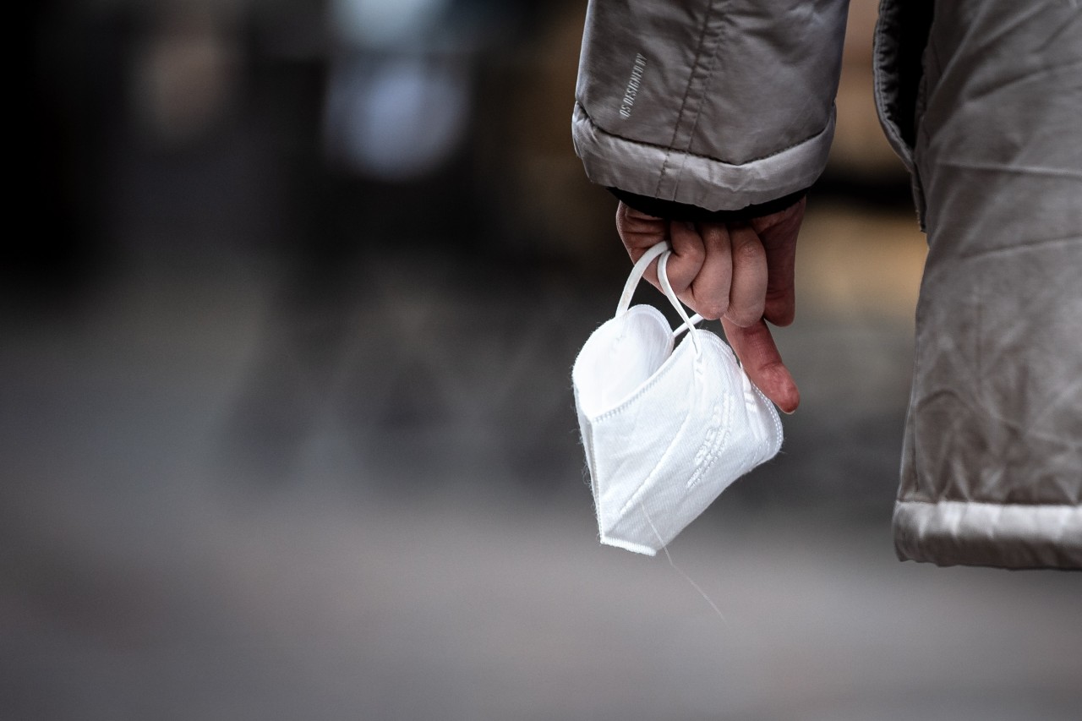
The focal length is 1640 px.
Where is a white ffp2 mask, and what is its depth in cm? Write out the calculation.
Pixel: (664, 420)
Edge pixels: (658, 245), (667, 543)
Size in the image = sqrt((667 - 658)^2 + (543 - 245)^2) = 298 px
True size: about 16.4 cm
Depth = focal length * true size / size in the image = 1640 * 16.4 / 298 = 90.3 cm
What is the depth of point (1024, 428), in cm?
70.4
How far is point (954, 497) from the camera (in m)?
0.724
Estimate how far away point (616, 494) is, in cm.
88.6
